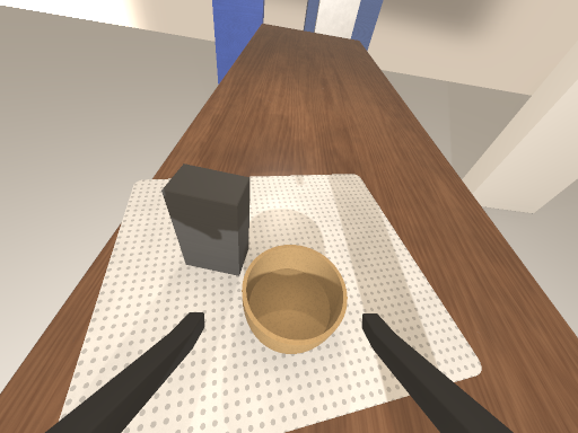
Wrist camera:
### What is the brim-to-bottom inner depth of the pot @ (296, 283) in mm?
39

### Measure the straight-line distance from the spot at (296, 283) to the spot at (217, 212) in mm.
129

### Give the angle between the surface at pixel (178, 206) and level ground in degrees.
90

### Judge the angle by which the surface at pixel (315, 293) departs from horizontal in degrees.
0

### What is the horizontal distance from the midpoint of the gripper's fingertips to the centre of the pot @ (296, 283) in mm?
60

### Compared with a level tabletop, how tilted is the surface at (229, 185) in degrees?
0

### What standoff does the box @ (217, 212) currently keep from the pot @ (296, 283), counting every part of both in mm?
16

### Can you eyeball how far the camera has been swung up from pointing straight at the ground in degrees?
44

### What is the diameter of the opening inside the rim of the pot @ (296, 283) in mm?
94

